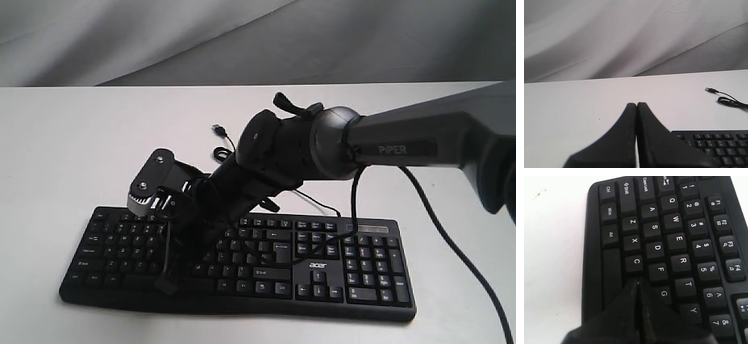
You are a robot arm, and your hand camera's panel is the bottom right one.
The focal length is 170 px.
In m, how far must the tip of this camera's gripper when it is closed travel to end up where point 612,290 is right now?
0.031

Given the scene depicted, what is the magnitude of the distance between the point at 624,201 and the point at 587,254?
2.43 inches

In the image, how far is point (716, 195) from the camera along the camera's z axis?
0.503 ft

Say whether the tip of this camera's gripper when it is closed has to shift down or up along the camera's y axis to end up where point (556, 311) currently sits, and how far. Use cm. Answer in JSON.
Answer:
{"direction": "down", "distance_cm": 2.1}

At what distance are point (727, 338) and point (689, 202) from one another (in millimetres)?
110

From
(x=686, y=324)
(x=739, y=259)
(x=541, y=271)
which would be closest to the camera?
(x=686, y=324)

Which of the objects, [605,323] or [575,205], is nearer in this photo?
[605,323]

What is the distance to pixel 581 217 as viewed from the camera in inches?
7.46

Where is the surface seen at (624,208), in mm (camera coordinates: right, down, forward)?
(-11, -42, 164)

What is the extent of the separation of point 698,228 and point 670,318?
98 mm

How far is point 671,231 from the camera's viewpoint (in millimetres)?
150

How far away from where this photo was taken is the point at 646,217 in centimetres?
15.7

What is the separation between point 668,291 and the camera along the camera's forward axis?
135mm

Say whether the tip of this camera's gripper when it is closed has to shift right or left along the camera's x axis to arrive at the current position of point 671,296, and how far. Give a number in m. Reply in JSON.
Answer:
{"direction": "right", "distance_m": 0.026}

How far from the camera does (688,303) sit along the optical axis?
0.427 feet

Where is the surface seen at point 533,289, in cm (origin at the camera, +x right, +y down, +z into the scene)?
(-10.2, 3.6, 17.5)

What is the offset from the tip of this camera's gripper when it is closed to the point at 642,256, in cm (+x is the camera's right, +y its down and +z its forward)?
(0.4, -3.0, 2.8)

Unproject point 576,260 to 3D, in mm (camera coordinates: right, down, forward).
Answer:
(-60, 8, 175)

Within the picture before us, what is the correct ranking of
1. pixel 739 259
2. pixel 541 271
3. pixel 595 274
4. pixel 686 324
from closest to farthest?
pixel 686 324 → pixel 739 259 → pixel 595 274 → pixel 541 271

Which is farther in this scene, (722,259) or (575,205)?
(575,205)

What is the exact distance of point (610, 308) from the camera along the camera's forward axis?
0.079 m

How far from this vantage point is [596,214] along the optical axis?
172 millimetres

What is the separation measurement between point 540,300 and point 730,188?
206 millimetres

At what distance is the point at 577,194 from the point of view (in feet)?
0.656

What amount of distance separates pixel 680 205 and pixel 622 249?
2.61 inches

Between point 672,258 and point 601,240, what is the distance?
0.221 ft

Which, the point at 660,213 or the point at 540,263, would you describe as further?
the point at 540,263
